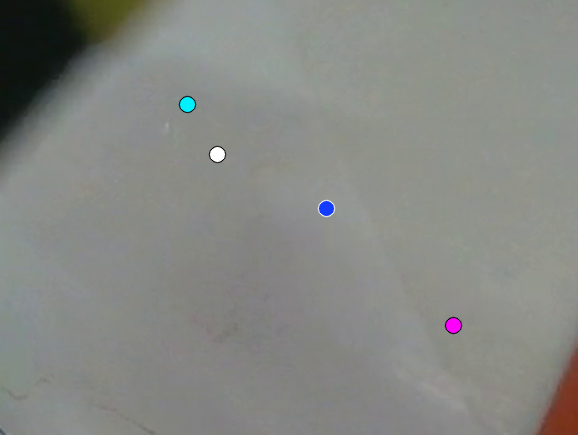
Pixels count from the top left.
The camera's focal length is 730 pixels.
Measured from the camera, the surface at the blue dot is 22 cm away.
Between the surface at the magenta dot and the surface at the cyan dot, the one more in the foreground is the surface at the magenta dot.
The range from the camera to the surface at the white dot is 24 cm.
